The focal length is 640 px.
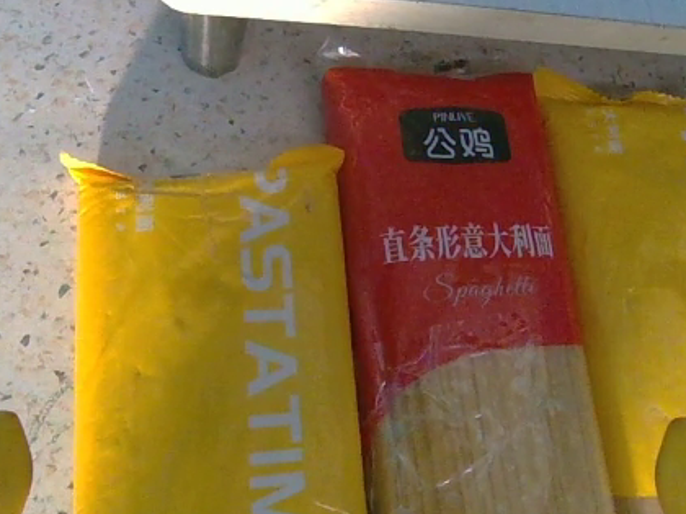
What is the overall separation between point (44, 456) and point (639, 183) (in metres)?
0.223

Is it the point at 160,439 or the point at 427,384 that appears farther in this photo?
the point at 427,384

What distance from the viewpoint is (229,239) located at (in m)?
0.194

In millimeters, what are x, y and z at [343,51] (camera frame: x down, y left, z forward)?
(-76, 0, 230)

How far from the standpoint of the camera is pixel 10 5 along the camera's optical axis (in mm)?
222

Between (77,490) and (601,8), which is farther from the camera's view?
(601,8)

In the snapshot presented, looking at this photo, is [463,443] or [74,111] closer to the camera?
[463,443]

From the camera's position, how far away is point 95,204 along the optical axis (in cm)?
19.5

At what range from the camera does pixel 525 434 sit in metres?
0.199

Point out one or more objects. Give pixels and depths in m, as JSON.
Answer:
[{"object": "red pack", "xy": [464, 317], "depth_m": 0.203}]

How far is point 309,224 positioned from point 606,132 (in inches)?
4.93

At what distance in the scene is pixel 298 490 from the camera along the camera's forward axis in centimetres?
18.1

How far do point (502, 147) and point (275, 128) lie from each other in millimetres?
83

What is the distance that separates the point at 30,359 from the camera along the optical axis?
0.643 feet

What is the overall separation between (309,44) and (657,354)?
0.561 feet

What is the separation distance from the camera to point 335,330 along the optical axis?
199 mm

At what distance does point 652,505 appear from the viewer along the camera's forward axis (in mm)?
212

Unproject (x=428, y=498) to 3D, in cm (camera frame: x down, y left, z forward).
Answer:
(7.1, -2.5, 19.1)
